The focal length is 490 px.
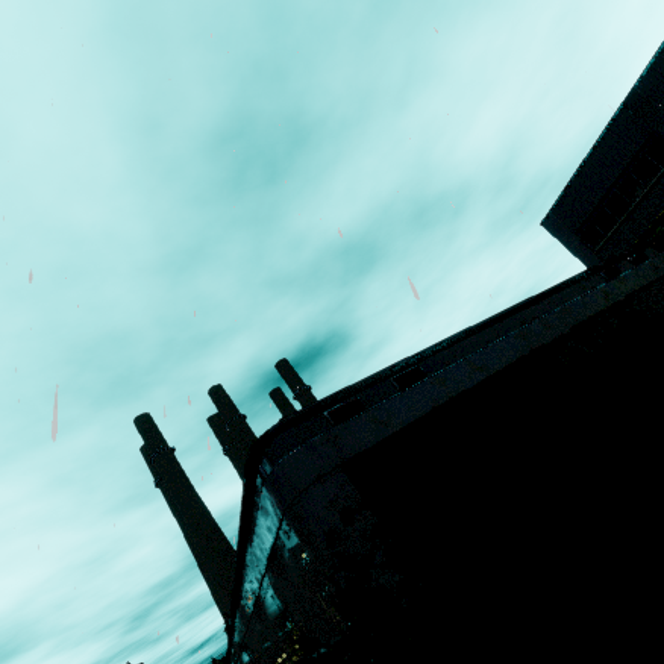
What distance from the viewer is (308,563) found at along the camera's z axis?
149 centimetres

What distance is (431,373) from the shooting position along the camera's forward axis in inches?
71.8

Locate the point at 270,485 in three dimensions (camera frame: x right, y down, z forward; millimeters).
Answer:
(-193, 485, 1497)

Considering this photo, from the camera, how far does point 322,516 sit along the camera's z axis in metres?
1.39

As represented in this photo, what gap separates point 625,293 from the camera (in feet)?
7.58

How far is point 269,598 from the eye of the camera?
2.29 metres

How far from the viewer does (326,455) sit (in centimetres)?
147

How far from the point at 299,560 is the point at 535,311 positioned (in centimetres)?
148

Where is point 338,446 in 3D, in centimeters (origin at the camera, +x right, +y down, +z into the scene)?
(2, 36, 150)

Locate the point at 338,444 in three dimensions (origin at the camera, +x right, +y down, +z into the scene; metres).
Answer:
(0.02, 0.36, 1.50)

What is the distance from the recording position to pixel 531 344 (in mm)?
1953

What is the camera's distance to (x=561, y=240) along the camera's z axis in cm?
3157

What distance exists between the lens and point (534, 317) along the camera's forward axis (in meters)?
2.14
